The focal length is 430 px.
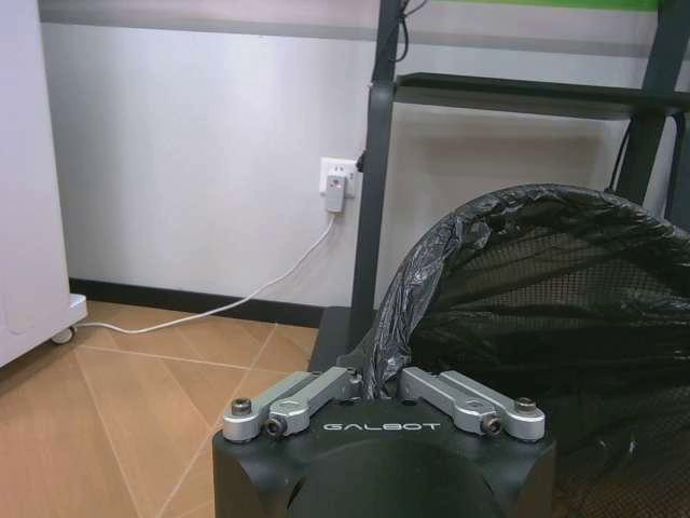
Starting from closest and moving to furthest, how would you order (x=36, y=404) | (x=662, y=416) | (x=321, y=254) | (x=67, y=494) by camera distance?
(x=662, y=416) → (x=67, y=494) → (x=36, y=404) → (x=321, y=254)

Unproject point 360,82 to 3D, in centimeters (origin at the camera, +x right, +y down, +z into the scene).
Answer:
(2.9, -40.7, 94.1)

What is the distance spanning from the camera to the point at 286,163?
3.305 ft

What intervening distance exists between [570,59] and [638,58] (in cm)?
13.5

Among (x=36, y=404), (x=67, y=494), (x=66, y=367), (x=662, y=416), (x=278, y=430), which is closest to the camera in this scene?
(x=278, y=430)

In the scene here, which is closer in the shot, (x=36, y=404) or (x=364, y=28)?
(x=36, y=404)

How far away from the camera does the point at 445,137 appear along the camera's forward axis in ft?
3.129

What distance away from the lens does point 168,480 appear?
596 mm

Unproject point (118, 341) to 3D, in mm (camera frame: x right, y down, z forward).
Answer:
(-521, 173, 956)

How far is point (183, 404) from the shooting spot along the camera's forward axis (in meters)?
0.766

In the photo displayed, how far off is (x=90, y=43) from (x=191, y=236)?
49.7 cm

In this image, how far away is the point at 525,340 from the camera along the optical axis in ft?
0.838

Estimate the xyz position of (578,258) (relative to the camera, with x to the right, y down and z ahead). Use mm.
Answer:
(129, -4, 236)

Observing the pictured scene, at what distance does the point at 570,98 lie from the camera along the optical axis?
0.657m

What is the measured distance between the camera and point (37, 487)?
1.860 feet

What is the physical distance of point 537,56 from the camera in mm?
892

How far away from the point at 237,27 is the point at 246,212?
0.413m

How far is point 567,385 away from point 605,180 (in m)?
0.852

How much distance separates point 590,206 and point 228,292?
39.65 inches

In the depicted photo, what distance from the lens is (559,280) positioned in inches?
9.48

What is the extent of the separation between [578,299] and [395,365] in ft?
0.468

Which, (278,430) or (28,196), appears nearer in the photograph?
(278,430)

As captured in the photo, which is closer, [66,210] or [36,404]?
[36,404]
